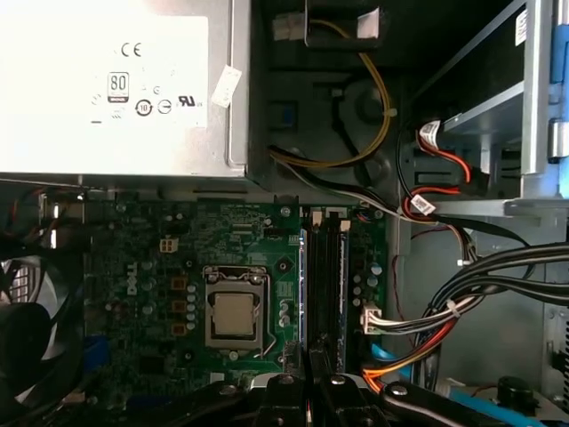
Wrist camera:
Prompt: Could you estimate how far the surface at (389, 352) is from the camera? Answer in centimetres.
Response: That's 24.8 centimetres.

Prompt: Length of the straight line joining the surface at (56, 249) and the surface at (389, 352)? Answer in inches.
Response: Close to 9.1 inches.

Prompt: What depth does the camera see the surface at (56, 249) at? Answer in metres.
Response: Somewhere near 0.216 metres.

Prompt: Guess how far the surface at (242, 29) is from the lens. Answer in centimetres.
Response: Looks like 13.5 centimetres.

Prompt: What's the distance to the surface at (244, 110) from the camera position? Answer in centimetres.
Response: About 13.6 centimetres.

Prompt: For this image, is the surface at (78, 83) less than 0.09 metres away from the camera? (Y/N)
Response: N

